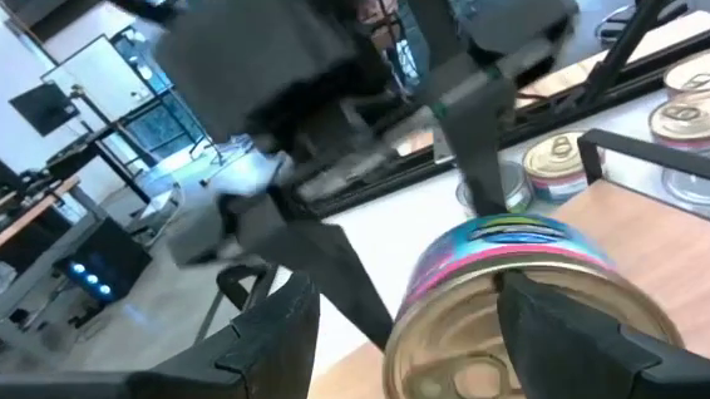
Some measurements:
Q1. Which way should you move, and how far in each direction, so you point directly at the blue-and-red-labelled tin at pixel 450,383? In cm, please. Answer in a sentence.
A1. To point right at the blue-and-red-labelled tin at pixel 450,383, I need to shift 1.5 centimeters to the right and 3.3 centimeters down.

